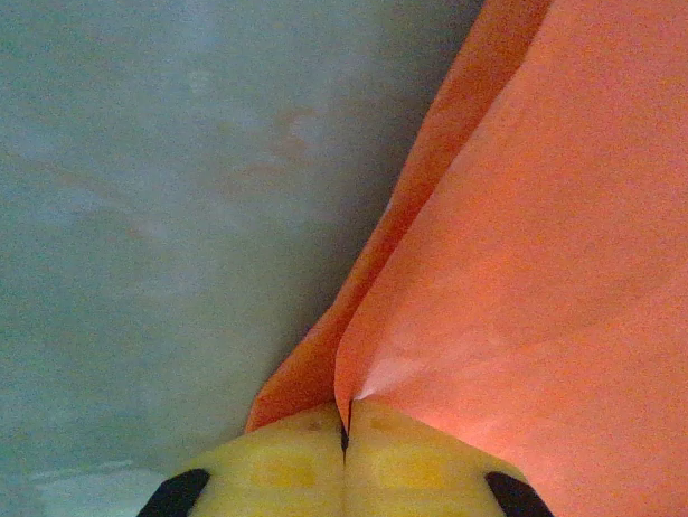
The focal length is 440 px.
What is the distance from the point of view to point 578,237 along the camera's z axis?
89mm

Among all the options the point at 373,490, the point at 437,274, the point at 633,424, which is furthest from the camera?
the point at 633,424

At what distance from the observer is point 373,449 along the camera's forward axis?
6.9 centimetres

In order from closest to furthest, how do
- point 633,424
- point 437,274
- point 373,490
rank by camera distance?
1. point 373,490
2. point 437,274
3. point 633,424

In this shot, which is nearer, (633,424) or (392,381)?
(392,381)

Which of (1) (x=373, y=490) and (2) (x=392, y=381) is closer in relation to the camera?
(1) (x=373, y=490)

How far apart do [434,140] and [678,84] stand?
4.6cm

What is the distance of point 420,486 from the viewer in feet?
0.198

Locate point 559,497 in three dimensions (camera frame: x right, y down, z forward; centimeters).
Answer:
(6.7, 7.4, 13.4)

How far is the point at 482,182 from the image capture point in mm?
75

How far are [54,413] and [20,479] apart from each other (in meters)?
0.012

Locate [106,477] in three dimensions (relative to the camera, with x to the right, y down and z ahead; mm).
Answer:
(-37, 34, 68)

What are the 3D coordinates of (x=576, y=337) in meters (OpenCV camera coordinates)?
(0.055, 0.019, 0.103)

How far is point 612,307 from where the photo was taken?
101 mm

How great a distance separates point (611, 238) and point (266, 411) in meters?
0.078

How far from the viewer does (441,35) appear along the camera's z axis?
0.060 meters

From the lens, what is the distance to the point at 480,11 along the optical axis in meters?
0.062

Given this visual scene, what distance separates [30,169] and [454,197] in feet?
0.193

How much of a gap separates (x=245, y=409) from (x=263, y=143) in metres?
0.046

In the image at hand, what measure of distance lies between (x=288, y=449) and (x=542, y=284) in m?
0.061

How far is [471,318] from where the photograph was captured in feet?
0.293

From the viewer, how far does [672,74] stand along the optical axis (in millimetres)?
75

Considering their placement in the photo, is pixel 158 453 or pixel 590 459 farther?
pixel 590 459
